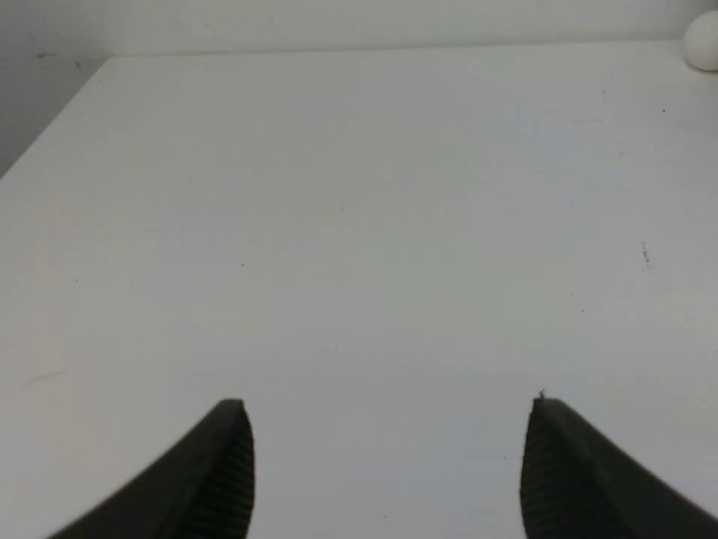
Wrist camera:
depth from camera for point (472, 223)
38.6 cm
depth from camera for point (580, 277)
34.7 cm
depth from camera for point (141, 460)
28.5 cm
